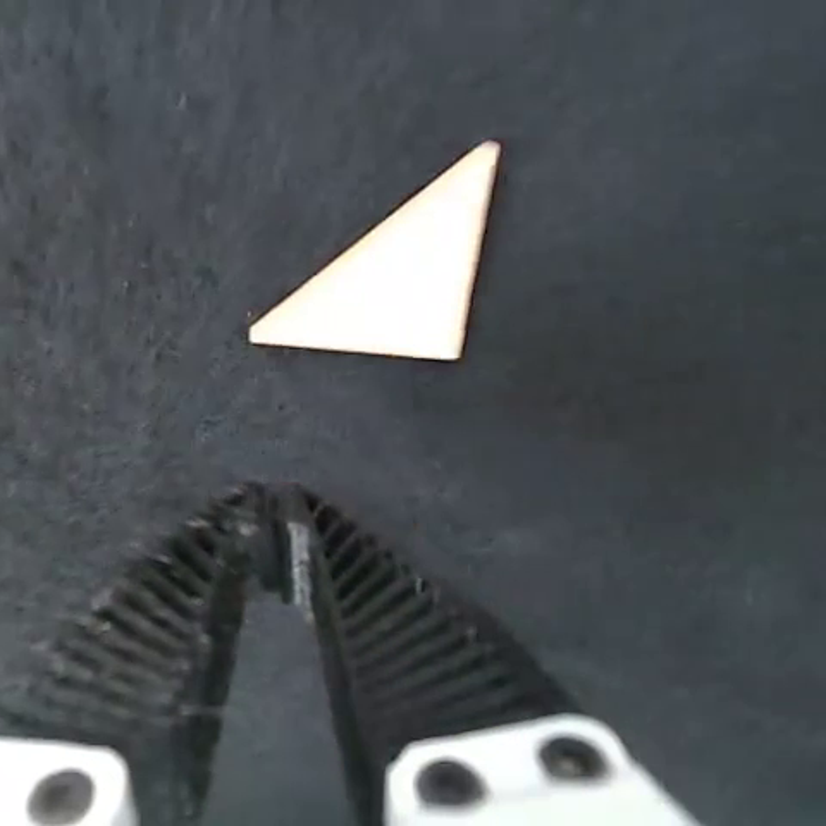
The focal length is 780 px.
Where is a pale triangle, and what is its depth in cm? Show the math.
Position in the image: (398, 272)
Opposite edges: (367, 233), (462, 353)
Span in pixels = √((462 - 367)² + (353 - 233)²) = 153 px
Actual span ≈ 2.8 cm
Depth = focal length · actual span / span in pixels = 780 · 2.8 / 153 = 14.3 cm
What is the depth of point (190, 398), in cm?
14.6
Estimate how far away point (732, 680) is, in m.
0.174
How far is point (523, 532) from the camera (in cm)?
15.8
